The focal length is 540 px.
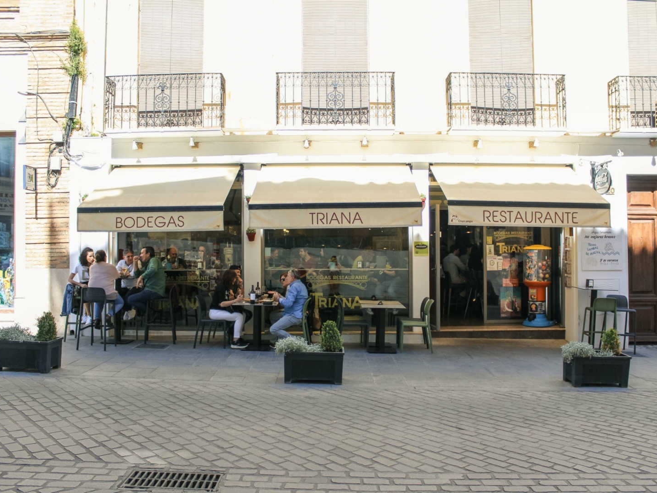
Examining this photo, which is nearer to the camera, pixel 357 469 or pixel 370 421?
pixel 357 469

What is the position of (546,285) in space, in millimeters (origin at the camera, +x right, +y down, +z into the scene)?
(4451, 785, 10857)

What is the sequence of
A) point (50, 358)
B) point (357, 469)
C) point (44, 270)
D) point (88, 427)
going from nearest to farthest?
point (357, 469) < point (88, 427) < point (50, 358) < point (44, 270)

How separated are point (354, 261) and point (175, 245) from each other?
353 cm

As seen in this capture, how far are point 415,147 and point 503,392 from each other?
16.2ft

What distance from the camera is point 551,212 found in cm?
860

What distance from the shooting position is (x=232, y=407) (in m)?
5.88

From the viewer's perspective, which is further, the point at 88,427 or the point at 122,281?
the point at 122,281

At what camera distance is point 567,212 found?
338 inches

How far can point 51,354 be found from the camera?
7175 mm

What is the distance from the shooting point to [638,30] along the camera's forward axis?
10277 mm

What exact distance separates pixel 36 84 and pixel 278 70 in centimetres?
467

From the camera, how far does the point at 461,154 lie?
32.8ft

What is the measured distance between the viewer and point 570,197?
8.82 meters

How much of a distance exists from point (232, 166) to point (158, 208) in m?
1.87

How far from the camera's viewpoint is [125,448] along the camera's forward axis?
15.1 ft

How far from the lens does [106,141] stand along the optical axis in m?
10.2

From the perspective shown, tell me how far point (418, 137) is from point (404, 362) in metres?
4.17

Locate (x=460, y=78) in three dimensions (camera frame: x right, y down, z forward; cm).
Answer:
(247, -314, 996)

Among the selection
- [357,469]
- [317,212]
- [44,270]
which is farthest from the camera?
[44,270]

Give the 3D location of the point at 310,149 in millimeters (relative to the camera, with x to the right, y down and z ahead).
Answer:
(-327, -1811, 9996)

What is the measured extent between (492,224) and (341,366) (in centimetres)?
349

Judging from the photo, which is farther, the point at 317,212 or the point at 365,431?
the point at 317,212
